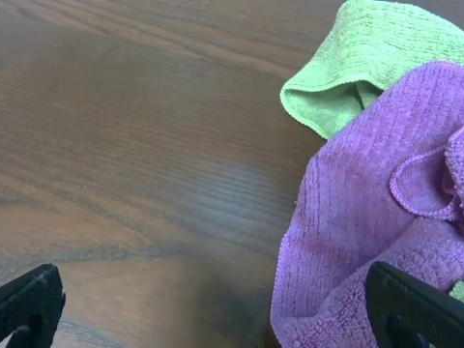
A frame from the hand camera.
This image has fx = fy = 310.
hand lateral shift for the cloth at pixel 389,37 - 12.5 centimeters to the right
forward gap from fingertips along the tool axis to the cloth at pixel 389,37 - 16.7 centimeters
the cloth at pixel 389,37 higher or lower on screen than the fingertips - higher
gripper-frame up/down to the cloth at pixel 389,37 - 6.7 centimeters up
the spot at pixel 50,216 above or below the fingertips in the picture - above
